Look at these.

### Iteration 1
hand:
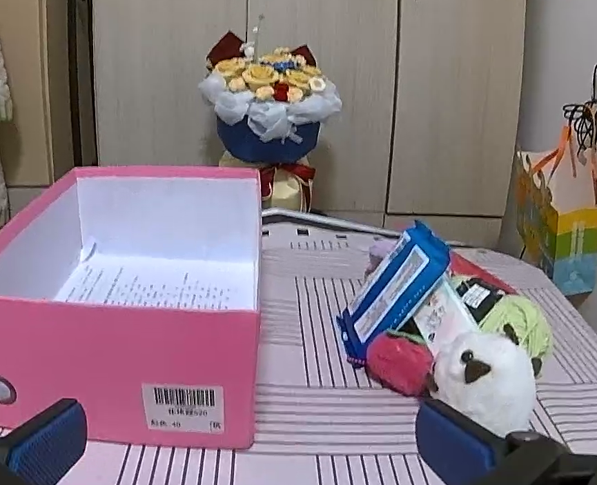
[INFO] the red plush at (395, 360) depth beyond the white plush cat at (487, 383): 2.4 inches.
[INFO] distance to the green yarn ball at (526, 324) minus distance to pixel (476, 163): -34.9 inches.
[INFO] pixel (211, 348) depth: 11.2 inches.
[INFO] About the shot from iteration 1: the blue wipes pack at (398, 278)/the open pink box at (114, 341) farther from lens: The blue wipes pack.
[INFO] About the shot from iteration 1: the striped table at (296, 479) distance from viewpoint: 11.8 inches.

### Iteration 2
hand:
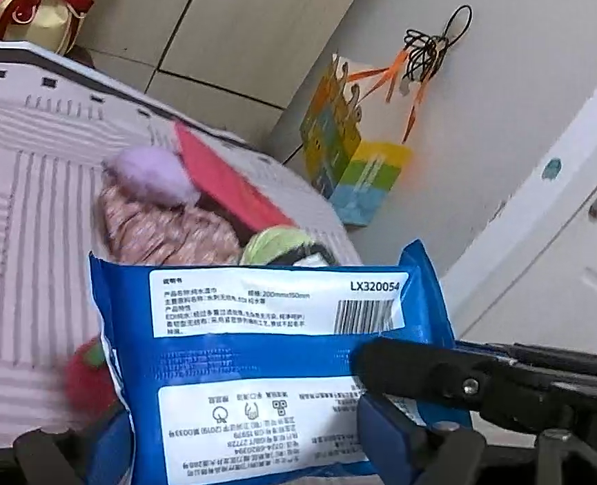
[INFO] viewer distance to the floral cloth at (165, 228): 12.4 inches.

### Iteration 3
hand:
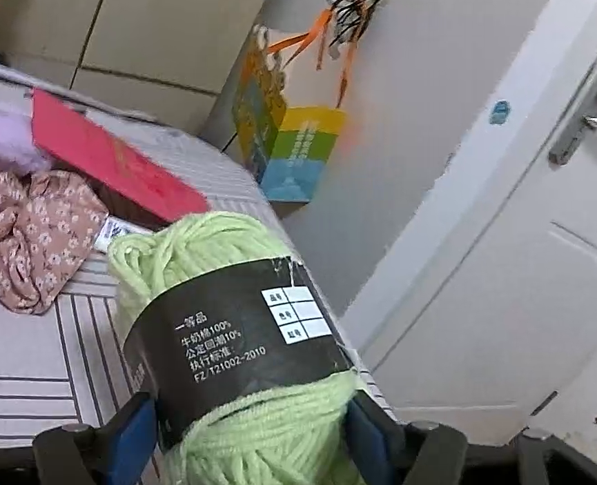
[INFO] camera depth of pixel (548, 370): 47.6 inches.

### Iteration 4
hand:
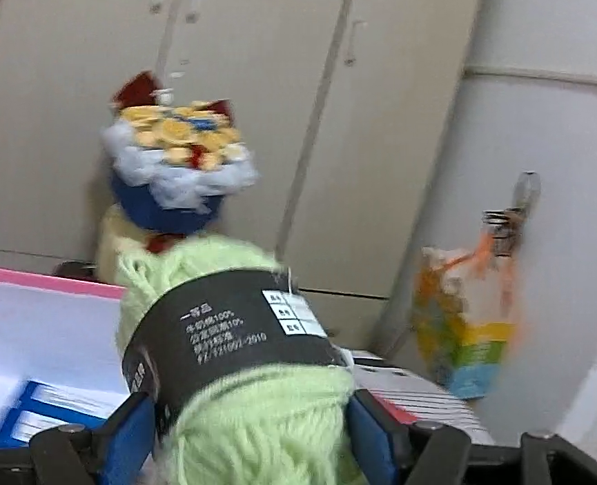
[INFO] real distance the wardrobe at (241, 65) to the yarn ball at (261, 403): 38.5 inches.
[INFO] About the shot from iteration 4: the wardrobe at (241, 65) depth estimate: 39.9 inches.
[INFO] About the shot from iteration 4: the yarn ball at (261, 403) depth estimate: 5.0 inches.
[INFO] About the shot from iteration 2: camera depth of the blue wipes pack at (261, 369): 5.8 inches.
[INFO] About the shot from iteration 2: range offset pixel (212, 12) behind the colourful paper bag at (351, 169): 6.4 inches.
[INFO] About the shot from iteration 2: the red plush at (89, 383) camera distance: 8.9 inches.
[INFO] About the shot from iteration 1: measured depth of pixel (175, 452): 12.2 inches.
